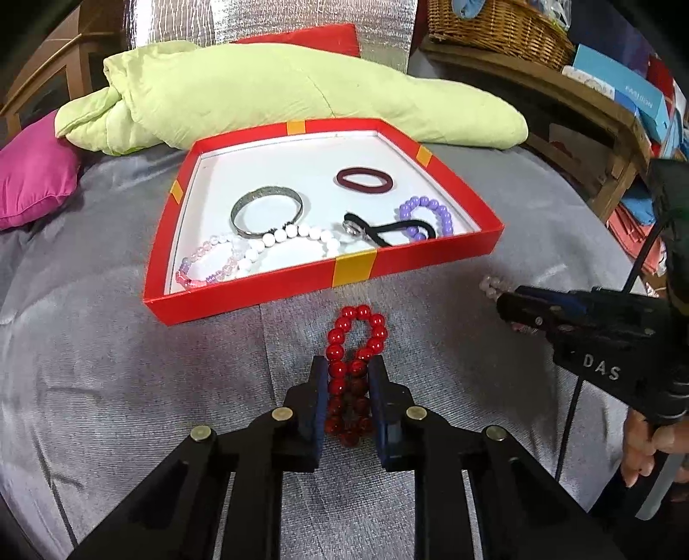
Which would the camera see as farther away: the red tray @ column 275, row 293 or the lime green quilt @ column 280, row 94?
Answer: The lime green quilt
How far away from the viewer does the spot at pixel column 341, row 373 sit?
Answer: Approximately 126 millimetres
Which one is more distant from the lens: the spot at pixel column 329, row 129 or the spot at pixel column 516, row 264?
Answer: The spot at pixel column 329, row 129
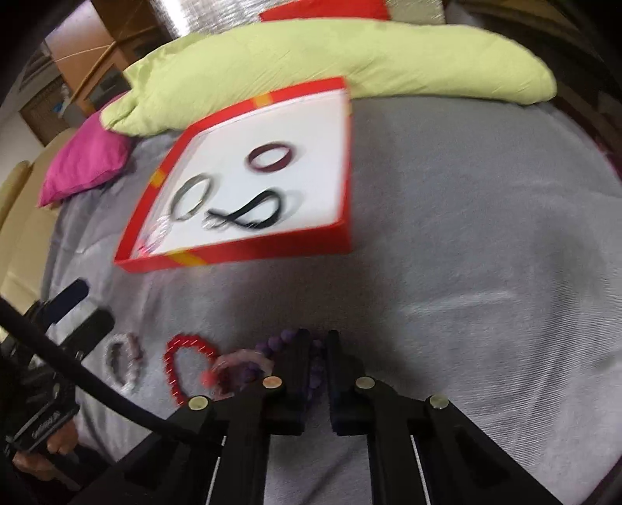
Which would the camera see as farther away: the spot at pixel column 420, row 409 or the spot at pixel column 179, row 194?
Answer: The spot at pixel column 179, row 194
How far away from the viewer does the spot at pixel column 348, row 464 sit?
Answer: Approximately 98 millimetres
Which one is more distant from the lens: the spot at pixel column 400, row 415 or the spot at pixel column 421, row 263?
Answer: The spot at pixel column 421, row 263
